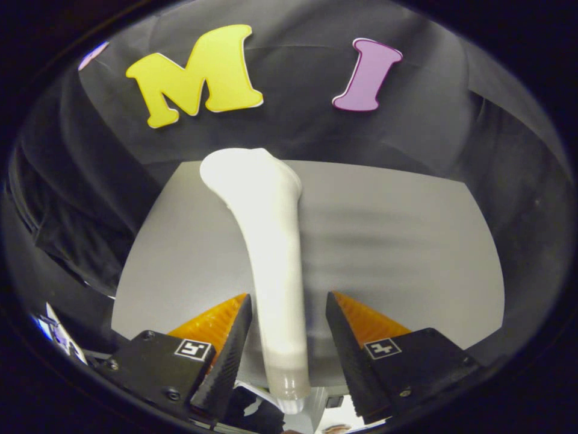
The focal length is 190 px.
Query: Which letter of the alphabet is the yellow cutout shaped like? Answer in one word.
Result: M
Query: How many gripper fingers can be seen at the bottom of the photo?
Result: There are two gripper fingers.
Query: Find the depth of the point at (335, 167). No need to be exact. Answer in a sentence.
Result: The point at (335, 167) sits about 26 centimeters away.
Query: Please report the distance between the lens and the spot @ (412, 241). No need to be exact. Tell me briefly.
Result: About 19 centimeters.
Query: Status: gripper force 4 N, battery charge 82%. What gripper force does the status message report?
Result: The reported gripper force is 4 N.
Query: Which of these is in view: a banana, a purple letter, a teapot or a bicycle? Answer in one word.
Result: Letter
